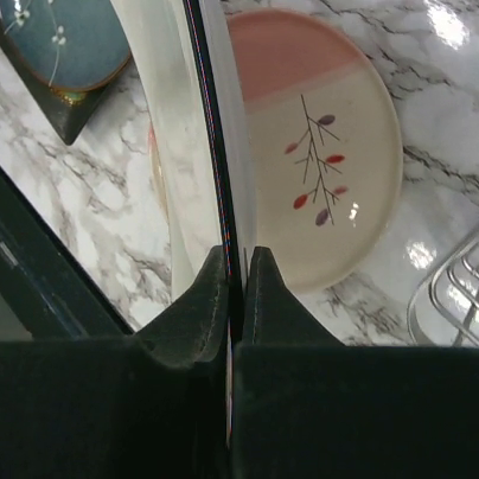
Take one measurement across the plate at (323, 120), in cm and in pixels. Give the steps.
Real size ≈ 18.4 cm
Opposite edges: (306, 16), (341, 280)
Size in the image = √((341 - 306)² + (280 - 16)²) = 266 px
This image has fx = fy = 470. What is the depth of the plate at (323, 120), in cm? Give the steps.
Distance = focal length × real size / size in the image = 470 × 18.4 / 266 = 32.5 cm
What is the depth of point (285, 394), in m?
0.032
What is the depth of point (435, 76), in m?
0.289
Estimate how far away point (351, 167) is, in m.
0.319
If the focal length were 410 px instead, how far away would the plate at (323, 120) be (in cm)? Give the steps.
Distance = focal length × real size / size in the image = 410 × 18.4 / 266 = 28.4 cm
